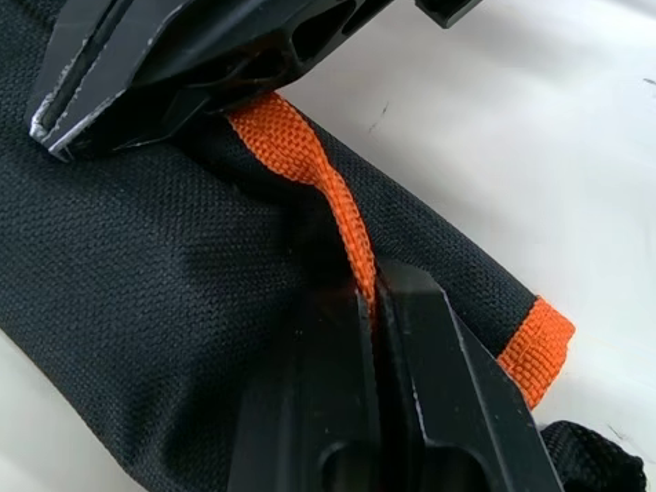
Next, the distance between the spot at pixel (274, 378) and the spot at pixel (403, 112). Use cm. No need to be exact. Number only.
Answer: 8
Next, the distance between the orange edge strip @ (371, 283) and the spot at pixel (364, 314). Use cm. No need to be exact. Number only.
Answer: 1
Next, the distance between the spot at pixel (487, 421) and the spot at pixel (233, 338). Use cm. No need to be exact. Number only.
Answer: 4
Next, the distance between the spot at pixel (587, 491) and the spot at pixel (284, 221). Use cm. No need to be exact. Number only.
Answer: 7
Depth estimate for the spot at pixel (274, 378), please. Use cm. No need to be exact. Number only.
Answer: 7
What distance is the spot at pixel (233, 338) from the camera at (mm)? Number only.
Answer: 87
